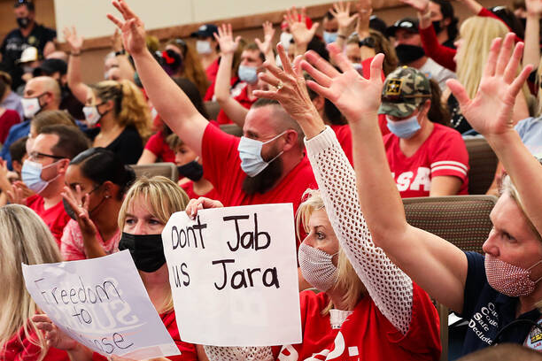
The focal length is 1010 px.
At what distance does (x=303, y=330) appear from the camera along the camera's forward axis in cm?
274

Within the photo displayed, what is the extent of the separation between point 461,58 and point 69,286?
3198 millimetres

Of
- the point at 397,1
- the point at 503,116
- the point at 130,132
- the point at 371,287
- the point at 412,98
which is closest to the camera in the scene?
the point at 503,116

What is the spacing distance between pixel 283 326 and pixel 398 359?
1.02ft

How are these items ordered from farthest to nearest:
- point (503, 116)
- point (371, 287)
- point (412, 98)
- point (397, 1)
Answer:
point (397, 1) → point (412, 98) → point (371, 287) → point (503, 116)

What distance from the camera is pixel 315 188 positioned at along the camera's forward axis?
353 centimetres

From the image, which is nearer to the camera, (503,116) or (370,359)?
(503,116)

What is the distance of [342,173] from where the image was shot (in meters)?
2.60

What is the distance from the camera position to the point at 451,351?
289 cm

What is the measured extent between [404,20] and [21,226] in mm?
3445

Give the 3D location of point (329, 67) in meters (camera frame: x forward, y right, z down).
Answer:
(2.55, 0.15, -0.28)

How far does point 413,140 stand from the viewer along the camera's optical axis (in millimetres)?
4646

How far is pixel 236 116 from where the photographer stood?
559cm

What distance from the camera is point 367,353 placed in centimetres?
259

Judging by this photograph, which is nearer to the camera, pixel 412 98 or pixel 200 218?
pixel 200 218

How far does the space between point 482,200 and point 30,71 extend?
6.02 meters

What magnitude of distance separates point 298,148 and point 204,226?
3.95ft

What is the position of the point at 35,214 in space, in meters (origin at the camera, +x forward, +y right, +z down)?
(3.49, -0.82, 0.12)

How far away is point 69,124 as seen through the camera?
517 cm

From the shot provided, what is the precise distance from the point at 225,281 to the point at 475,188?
254cm

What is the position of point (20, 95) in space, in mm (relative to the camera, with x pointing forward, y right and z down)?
(8893, -2231, -762)

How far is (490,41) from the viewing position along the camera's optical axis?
540 cm

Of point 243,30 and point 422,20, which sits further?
point 243,30
